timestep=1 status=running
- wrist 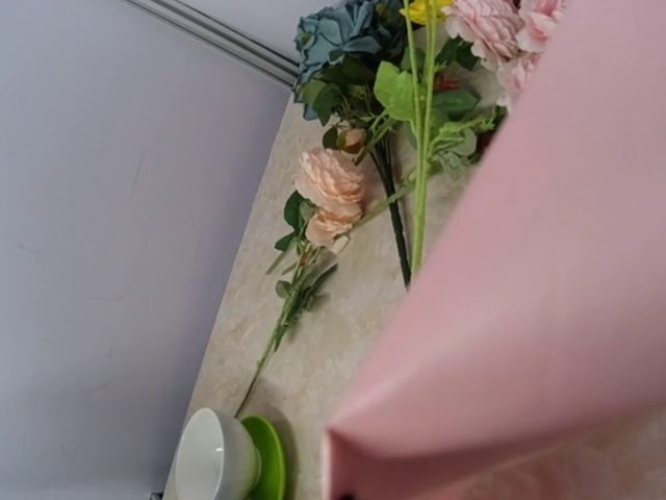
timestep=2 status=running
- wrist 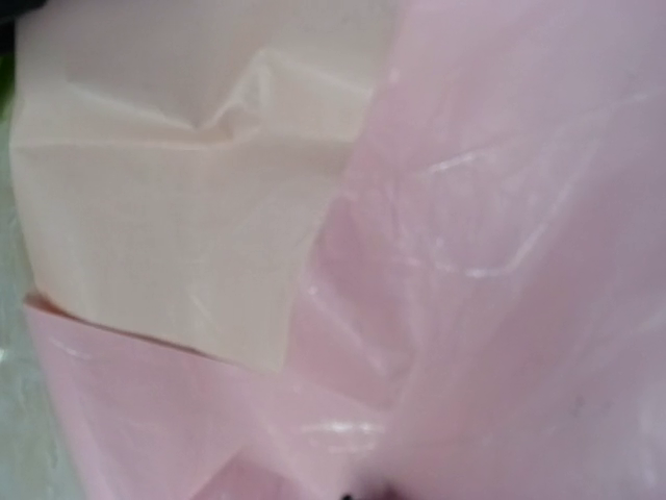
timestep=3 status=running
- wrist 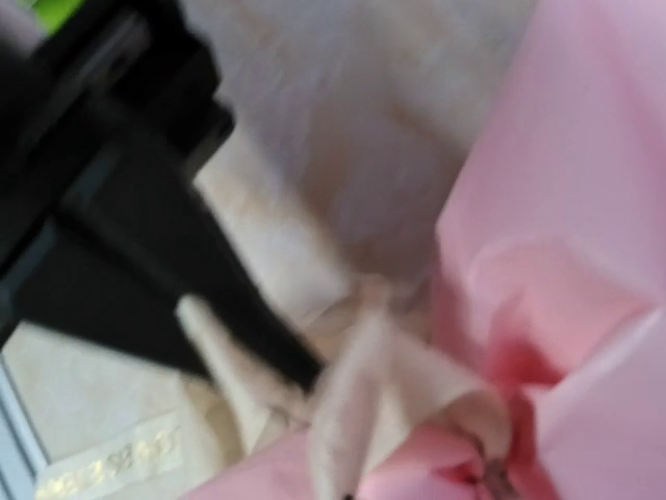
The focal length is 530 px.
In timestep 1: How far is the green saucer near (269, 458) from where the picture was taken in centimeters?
54.2 centimeters
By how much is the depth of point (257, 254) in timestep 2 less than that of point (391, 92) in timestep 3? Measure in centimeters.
8.3 centimeters
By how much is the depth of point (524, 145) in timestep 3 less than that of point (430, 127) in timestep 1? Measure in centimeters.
30.7 centimeters
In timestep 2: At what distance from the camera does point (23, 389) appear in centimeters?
17.5 centimeters
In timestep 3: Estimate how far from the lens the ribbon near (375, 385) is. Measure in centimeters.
10.1 centimeters
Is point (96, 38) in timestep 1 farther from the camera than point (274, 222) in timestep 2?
Yes
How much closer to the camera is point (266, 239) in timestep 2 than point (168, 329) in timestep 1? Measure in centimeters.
67.9 centimeters
